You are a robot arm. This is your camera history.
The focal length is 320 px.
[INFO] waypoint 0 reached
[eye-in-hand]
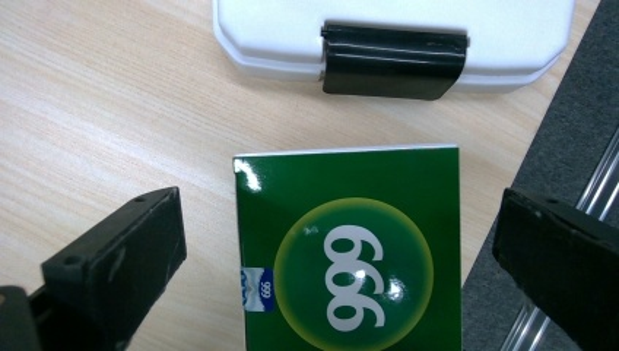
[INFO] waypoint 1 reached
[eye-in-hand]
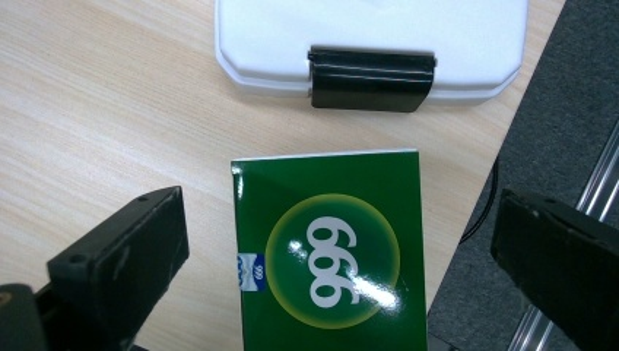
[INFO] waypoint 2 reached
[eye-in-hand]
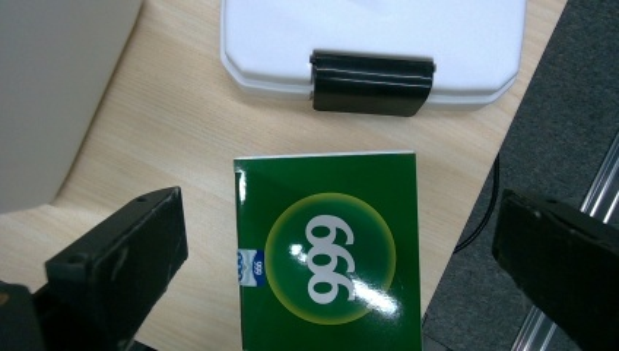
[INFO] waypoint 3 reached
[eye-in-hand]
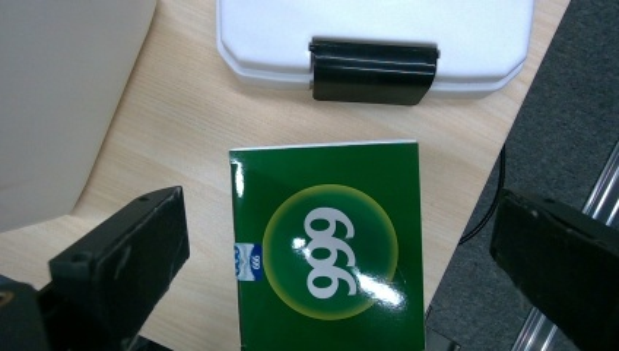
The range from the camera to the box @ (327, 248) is 0.126 metres.
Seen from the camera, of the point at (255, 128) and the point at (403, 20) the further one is the point at (255, 128).
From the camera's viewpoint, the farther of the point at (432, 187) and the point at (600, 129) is the point at (600, 129).
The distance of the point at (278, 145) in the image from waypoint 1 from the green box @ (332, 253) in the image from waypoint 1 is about 0.094 metres.
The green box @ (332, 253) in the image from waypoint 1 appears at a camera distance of 0.126 metres.
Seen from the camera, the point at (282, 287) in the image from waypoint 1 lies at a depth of 0.126 metres.
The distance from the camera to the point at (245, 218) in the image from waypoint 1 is 0.126 metres.
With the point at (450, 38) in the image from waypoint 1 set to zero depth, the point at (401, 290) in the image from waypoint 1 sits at -0.048 metres.
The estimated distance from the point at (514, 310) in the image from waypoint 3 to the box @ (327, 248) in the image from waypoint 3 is 0.974 metres.
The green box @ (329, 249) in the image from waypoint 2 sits 0.130 metres from the camera.
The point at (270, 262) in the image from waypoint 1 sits 0.126 metres from the camera.
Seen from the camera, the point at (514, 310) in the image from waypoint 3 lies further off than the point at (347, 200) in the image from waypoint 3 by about 0.729 metres.
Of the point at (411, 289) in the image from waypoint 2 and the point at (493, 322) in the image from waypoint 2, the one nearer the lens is the point at (411, 289) in the image from waypoint 2.
